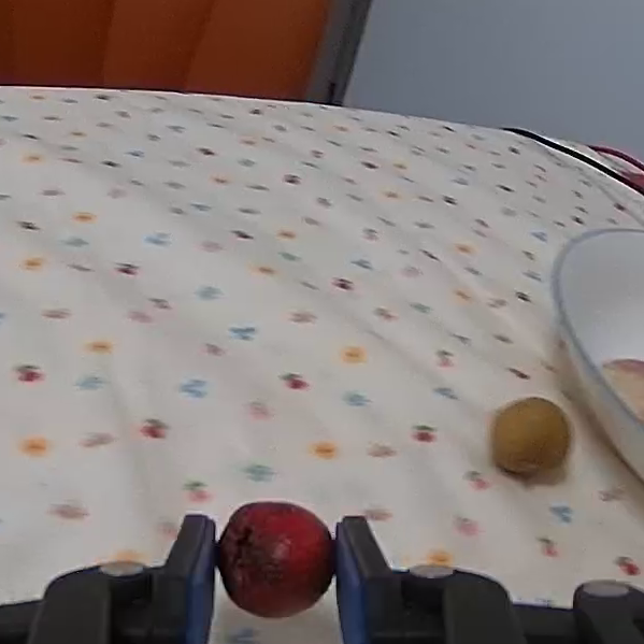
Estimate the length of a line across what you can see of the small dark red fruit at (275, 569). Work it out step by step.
Actual size ≈ 2.2 cm
Opposite edges: (275, 501), (275, 617)
Size in pixels = 617 - 501 = 116 px
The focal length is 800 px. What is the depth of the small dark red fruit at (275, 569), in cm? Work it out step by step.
Distance from the camera = focal length × actual size / size in pixels = 800 × 2.2 / 116 = 15.2 cm
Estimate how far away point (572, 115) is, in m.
1.251
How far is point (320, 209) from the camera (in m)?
0.374
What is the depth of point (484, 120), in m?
1.476
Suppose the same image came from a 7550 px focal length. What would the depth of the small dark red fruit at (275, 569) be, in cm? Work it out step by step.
Distance from the camera = focal length × actual size / size in pixels = 7550 × 2.2 / 116 = 143.2 cm
